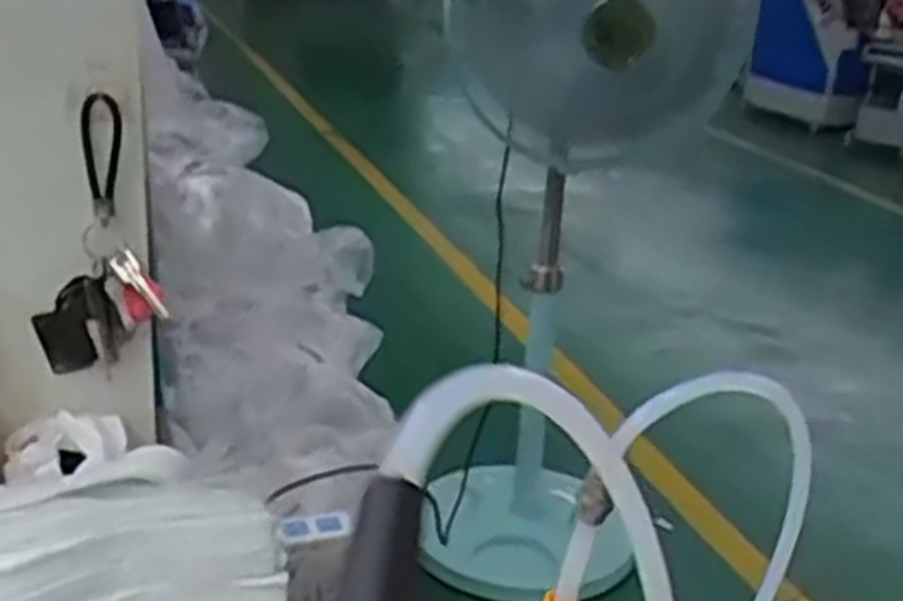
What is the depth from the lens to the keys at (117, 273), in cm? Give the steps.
Edges: (83, 103), (135, 331)
True span across the view ≈ 16.2 cm
Apparent span = sqrt((135 - 83)^2 + (331 - 103)^2) = 234 px
Focal length ≈ 1090 px
Distance from the camera = focal length * true span / apparent span = 1090 * 16.2 / 234 = 75.5 cm
